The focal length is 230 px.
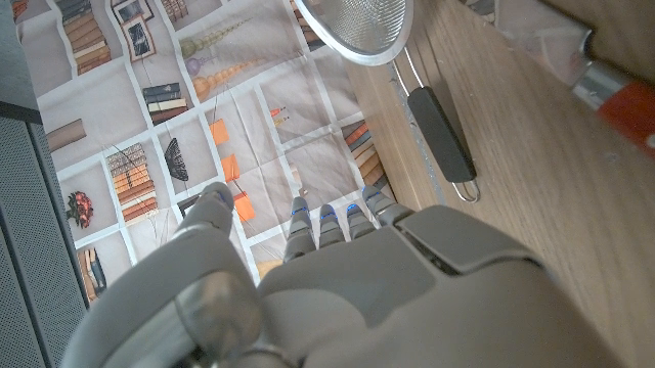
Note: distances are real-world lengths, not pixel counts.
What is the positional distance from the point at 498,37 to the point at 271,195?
0.487 metres

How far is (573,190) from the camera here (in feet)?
0.402

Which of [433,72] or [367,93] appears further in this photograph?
[367,93]

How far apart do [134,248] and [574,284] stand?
781 millimetres

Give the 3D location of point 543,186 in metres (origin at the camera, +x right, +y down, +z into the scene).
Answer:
(0.134, -0.001, 0.139)

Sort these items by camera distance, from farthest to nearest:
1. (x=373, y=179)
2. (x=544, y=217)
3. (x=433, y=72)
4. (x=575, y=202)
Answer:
(x=373, y=179), (x=433, y=72), (x=544, y=217), (x=575, y=202)

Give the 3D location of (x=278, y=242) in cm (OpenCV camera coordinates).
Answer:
(-10.4, 11.8, 54.6)

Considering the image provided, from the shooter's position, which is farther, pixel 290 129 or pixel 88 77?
pixel 88 77

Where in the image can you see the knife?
(611,90)

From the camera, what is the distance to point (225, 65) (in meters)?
0.588

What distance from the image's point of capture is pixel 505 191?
17.3cm

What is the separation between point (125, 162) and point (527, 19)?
790mm

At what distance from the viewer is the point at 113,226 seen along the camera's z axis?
59.5 centimetres

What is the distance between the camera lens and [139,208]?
23.25 inches

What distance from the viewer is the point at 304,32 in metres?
0.577

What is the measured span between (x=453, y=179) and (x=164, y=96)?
2.285 ft

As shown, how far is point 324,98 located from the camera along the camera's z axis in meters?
0.568

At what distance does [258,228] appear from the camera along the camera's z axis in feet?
1.815
